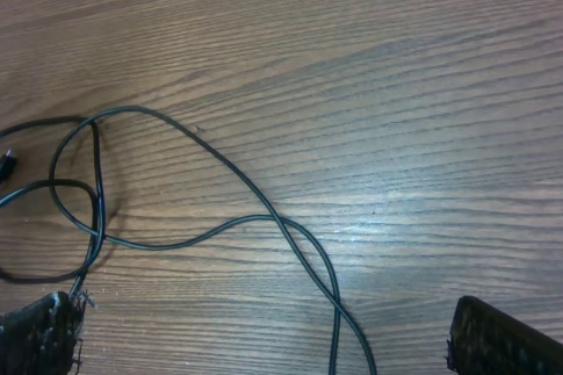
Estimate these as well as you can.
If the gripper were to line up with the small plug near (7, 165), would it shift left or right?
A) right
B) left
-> B
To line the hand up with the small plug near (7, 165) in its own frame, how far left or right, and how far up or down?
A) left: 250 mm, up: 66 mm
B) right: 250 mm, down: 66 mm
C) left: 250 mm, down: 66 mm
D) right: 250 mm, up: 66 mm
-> C
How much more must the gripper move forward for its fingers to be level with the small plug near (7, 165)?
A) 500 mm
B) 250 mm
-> B
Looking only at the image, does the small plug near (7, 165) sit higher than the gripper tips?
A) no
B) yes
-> B
